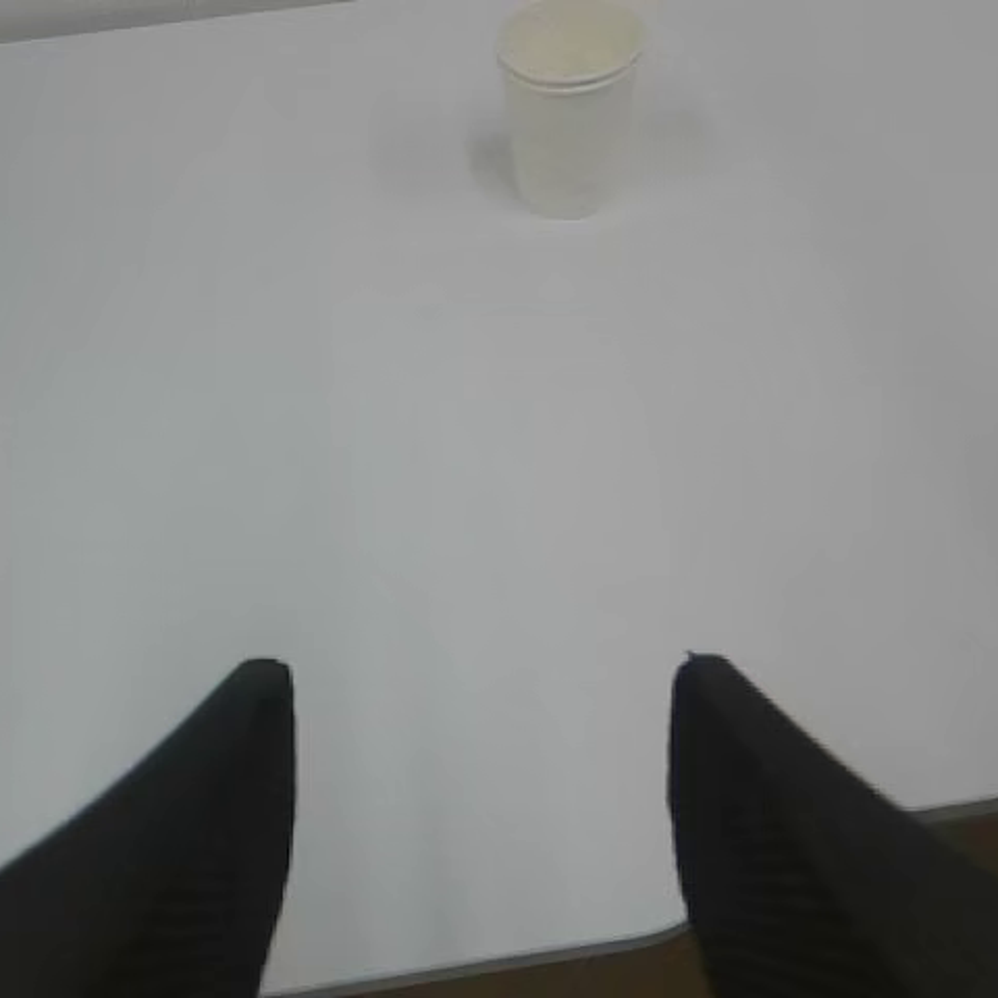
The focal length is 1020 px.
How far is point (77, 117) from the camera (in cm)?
59.5
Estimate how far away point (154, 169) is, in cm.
56.2
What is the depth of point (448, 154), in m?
0.556
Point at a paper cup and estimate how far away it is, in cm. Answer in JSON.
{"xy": [572, 107], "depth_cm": 46.8}
